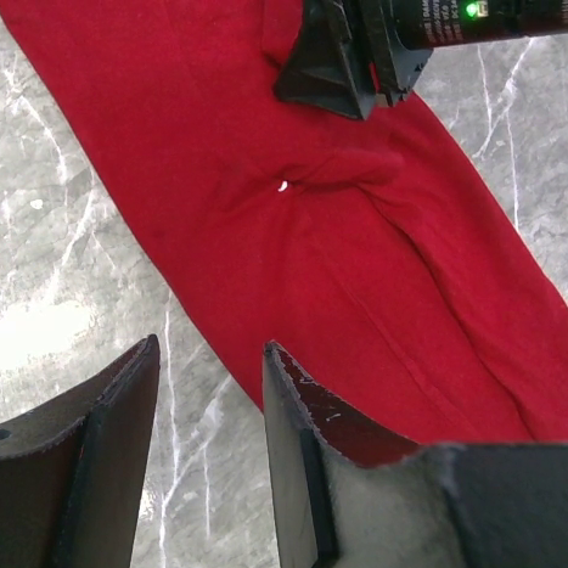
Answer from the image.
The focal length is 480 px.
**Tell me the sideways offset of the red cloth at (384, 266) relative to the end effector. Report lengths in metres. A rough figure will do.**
right: 0.12

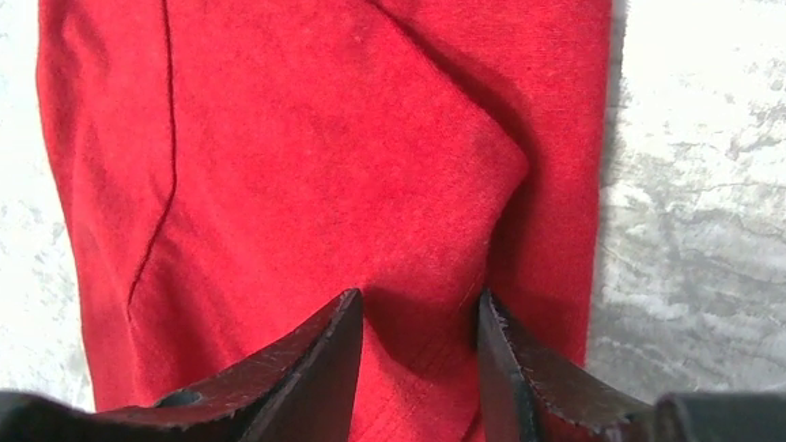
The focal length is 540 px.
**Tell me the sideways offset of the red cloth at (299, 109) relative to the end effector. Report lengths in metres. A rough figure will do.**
left: 0.04

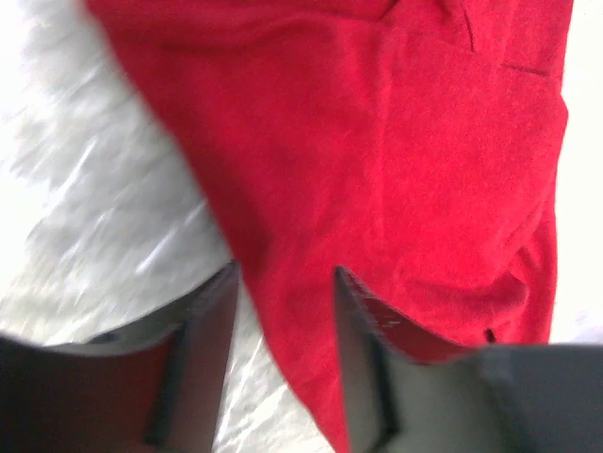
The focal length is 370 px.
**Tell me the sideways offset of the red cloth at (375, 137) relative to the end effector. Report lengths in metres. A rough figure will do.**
right: 0.04

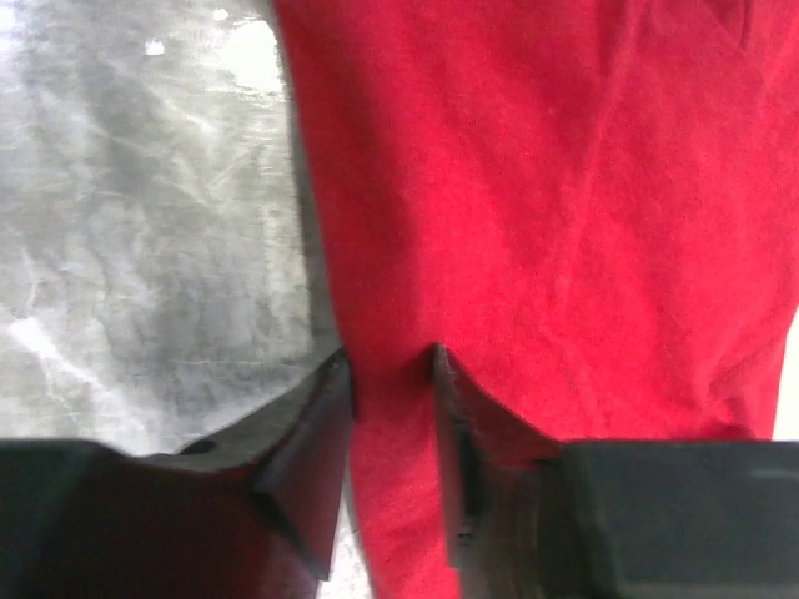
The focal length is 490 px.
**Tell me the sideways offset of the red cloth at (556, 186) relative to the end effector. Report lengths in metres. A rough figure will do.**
right: 0.05

